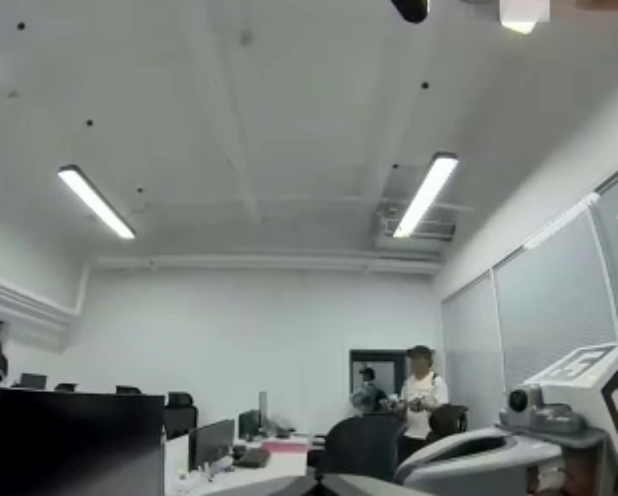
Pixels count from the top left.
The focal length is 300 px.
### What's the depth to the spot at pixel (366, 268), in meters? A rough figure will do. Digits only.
3.7

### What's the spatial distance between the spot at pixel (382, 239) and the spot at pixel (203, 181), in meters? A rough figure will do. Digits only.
2.2

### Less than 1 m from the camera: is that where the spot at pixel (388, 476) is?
Yes.

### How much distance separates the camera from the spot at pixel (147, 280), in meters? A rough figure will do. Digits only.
3.9

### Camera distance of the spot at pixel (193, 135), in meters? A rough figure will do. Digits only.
2.9

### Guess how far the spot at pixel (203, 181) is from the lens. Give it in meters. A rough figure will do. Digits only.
3.5

